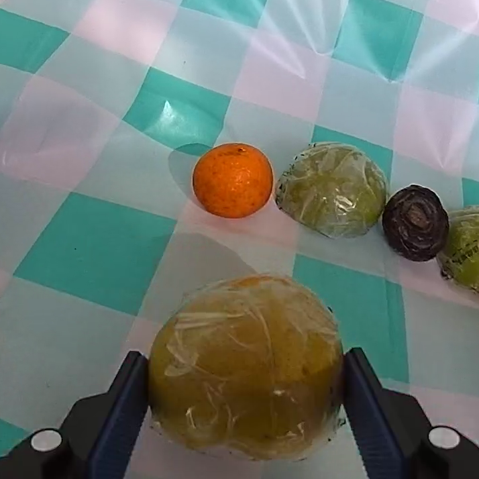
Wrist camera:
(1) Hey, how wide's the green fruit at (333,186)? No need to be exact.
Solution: About 2 inches
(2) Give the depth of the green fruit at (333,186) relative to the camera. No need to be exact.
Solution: About 8 inches
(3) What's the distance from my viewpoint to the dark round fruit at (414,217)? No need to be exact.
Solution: About 8 inches
